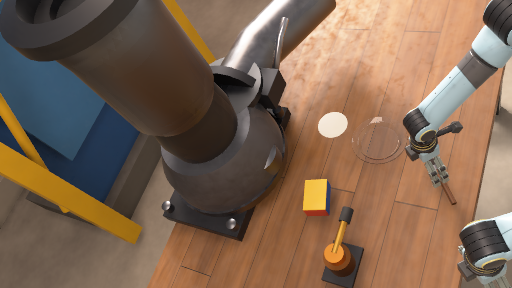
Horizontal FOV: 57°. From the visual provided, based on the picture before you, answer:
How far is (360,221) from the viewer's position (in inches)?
54.12

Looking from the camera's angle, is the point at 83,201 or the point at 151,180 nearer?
the point at 83,201

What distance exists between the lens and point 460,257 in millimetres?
1228

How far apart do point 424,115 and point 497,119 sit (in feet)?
4.30

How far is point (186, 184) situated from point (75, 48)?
0.61m

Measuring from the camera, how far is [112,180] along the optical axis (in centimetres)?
264.9

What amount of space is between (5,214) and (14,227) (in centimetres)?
13.0

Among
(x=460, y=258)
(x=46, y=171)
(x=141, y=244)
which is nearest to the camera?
(x=460, y=258)

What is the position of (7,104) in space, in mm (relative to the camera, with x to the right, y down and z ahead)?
(-975, -155, 1844)

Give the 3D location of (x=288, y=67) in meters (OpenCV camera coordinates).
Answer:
(0.122, -0.288, 1.766)

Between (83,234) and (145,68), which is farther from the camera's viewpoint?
(83,234)

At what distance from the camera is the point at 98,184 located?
2.56 m

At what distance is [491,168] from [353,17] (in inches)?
37.94

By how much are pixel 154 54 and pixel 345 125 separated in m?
0.76

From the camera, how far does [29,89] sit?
207.0 cm

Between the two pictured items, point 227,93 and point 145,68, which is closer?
point 145,68

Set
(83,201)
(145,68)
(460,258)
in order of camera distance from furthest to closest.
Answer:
(83,201) → (460,258) → (145,68)

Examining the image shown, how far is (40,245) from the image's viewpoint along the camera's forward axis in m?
2.89

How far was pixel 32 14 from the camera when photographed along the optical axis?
999mm

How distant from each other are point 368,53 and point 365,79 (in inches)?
4.42

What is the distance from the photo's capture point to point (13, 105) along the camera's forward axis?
2.02 metres

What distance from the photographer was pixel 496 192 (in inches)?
80.54

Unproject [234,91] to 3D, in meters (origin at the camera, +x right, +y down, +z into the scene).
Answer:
(-0.066, -0.162, 1.452)
